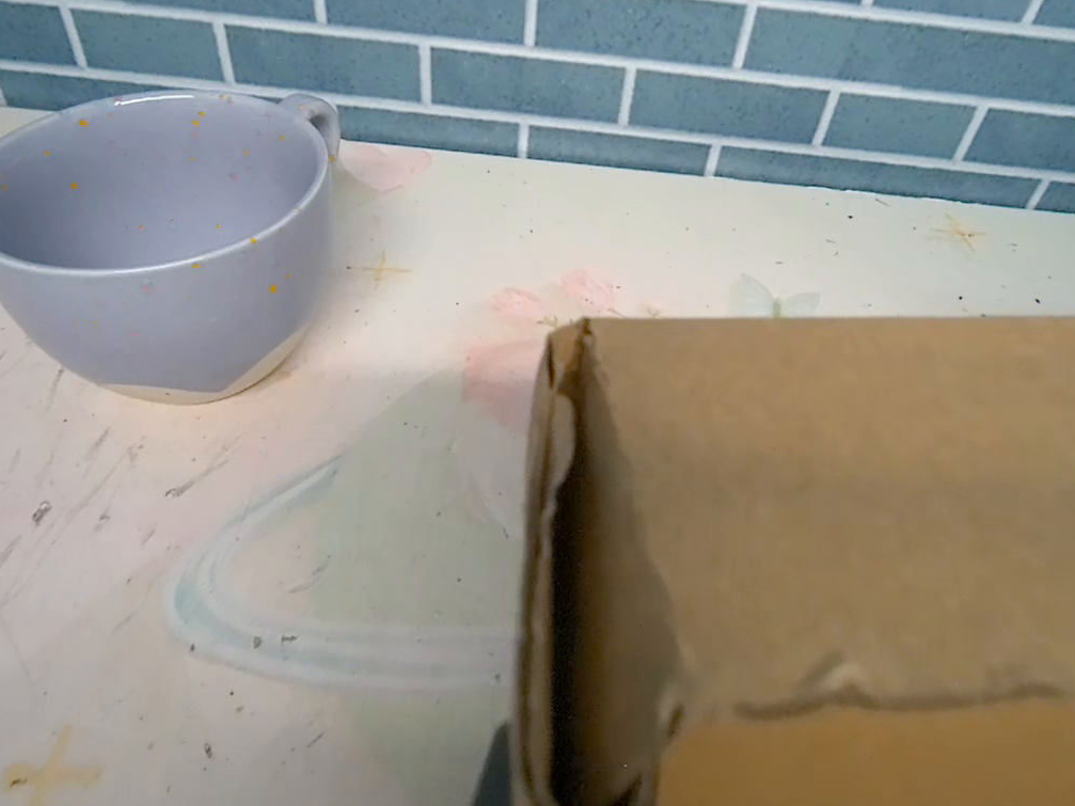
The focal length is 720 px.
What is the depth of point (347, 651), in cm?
21.4
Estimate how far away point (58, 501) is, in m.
0.239
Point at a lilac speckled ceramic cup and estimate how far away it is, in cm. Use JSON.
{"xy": [139, 269], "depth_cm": 22.3}
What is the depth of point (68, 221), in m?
0.297
